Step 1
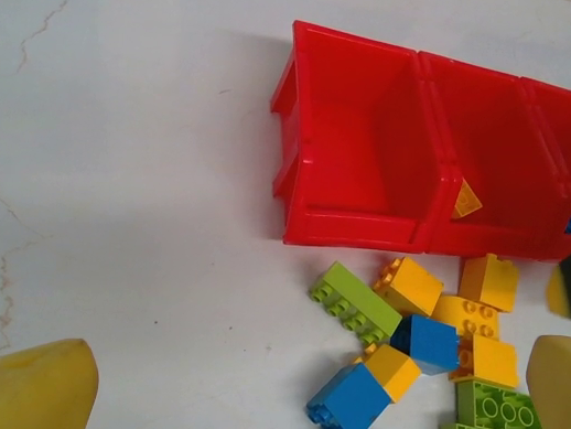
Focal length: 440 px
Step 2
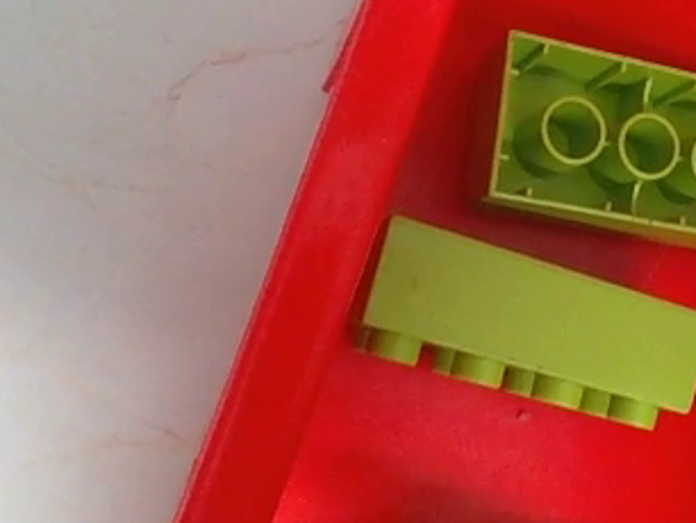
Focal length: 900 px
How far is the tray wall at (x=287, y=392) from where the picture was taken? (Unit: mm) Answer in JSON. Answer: {"estimate_mm": 102}
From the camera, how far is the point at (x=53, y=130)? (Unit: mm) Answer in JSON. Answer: {"estimate_mm": 177}
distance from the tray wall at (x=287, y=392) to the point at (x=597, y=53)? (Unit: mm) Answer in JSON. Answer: {"estimate_mm": 97}
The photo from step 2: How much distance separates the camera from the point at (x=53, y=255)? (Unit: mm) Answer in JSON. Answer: {"estimate_mm": 175}
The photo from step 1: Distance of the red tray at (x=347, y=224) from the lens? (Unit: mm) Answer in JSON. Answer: {"estimate_mm": 321}
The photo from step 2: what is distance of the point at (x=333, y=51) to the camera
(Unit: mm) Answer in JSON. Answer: {"estimate_mm": 185}
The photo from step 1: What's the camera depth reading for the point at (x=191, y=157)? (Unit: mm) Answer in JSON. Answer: {"estimate_mm": 356}
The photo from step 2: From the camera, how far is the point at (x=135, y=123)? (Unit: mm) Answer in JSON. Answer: {"estimate_mm": 179}
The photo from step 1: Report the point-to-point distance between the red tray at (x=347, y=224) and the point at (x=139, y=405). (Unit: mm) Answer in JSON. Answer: {"estimate_mm": 181}
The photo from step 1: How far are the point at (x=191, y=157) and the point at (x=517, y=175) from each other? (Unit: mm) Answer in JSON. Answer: {"estimate_mm": 301}
